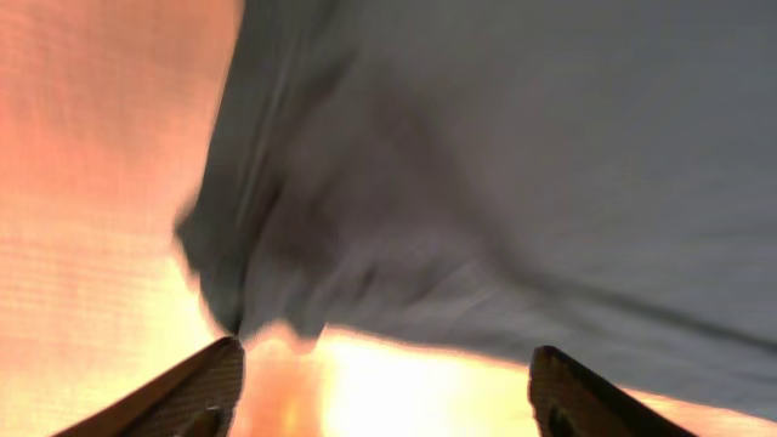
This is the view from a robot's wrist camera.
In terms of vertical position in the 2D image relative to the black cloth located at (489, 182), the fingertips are further down.
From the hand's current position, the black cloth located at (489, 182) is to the right.
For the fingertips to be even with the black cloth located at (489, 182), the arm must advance 120 millimetres.
